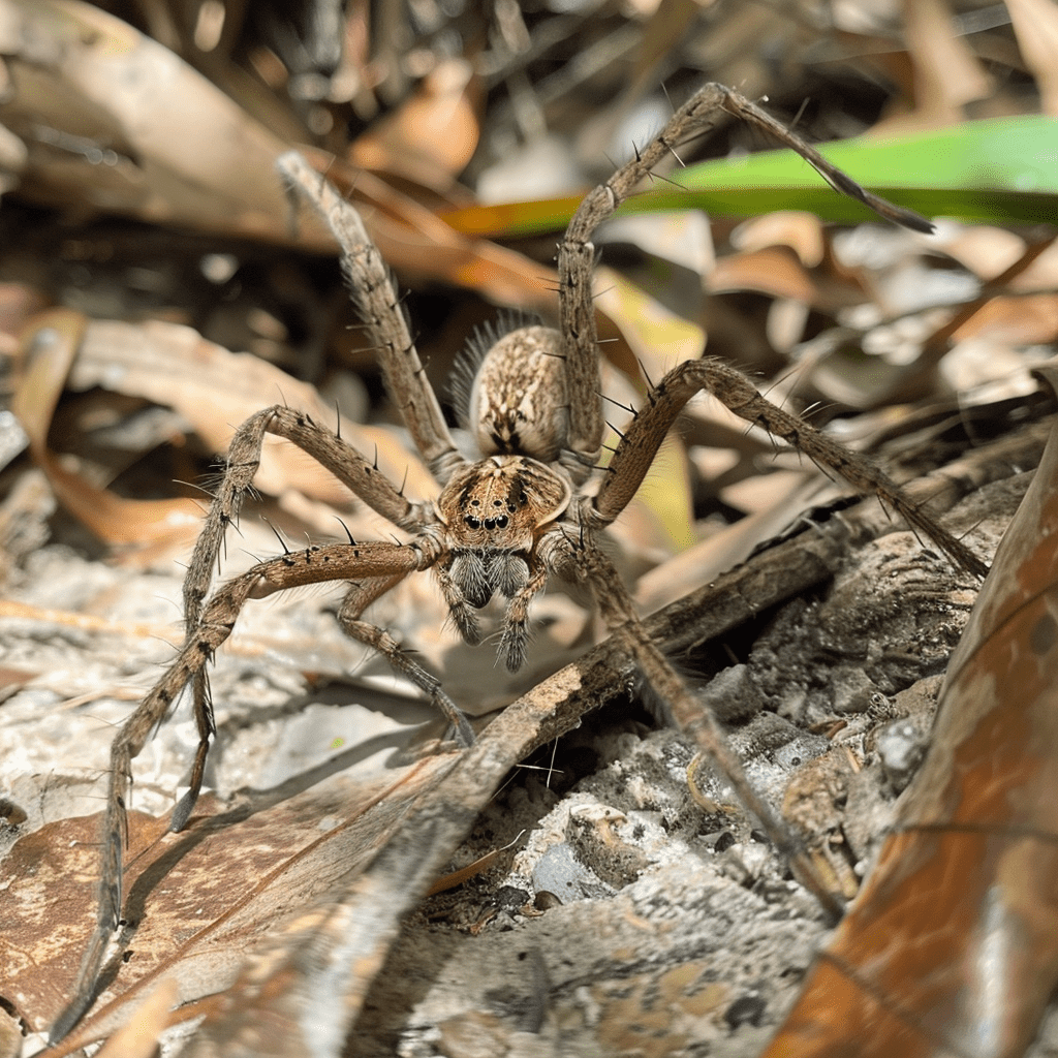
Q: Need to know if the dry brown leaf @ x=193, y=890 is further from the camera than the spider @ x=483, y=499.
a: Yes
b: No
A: b
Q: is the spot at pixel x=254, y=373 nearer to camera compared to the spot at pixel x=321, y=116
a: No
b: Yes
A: b
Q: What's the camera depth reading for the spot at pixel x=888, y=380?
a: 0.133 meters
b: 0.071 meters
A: a
